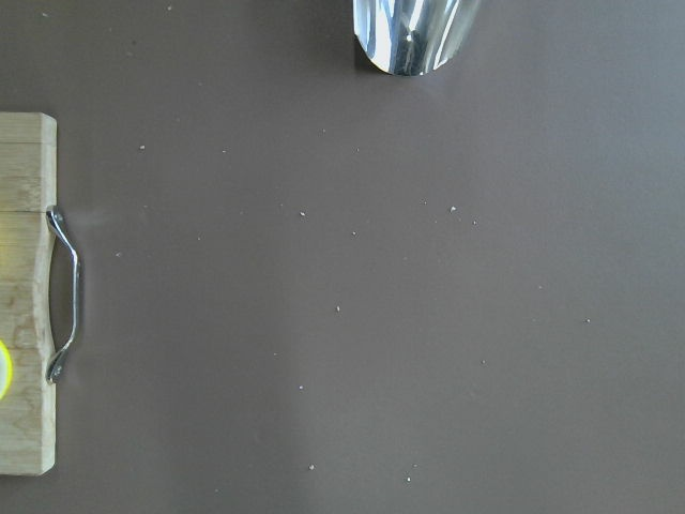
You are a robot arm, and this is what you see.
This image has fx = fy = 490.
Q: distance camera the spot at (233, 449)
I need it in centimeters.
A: Depth: 34.1 centimeters.
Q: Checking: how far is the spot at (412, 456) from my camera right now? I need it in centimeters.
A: That's 34.2 centimeters.
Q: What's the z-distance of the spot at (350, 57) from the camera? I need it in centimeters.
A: It's 33.8 centimeters away.
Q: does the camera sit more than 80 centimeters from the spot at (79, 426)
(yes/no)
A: no
